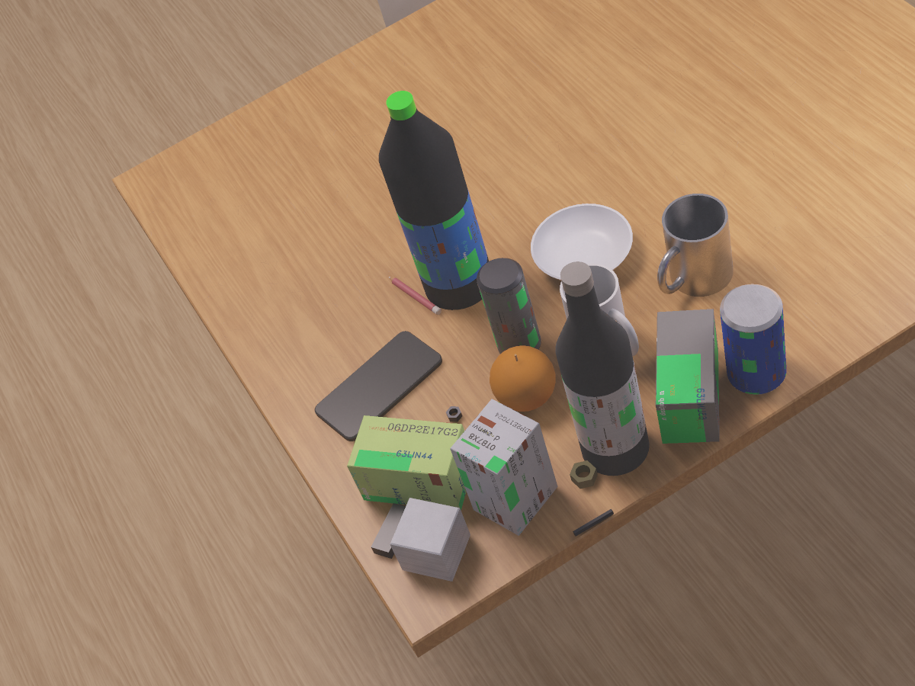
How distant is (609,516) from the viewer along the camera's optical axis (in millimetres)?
1577

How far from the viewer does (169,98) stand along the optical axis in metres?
3.62

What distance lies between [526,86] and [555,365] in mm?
491

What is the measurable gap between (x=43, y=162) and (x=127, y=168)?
0.24m

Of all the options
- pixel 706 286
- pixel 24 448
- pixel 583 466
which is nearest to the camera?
pixel 583 466

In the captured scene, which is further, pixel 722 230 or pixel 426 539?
pixel 722 230

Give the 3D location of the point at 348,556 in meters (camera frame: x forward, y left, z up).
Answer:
(2.692, 0.200, -0.393)

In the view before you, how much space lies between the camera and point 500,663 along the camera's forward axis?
2.50m

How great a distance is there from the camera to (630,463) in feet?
5.23

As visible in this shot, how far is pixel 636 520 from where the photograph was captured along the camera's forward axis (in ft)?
8.56

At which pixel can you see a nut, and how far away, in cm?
(581, 469), 161.4 cm

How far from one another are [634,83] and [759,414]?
1.884ft

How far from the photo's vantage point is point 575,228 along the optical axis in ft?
6.01

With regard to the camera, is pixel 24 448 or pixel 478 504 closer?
pixel 478 504

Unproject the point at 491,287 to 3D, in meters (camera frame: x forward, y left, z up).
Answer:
(1.633, -0.038, 0.062)

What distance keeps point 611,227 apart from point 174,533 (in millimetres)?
1335

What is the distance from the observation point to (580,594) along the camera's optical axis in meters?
2.54

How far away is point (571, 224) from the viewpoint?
183.3 cm
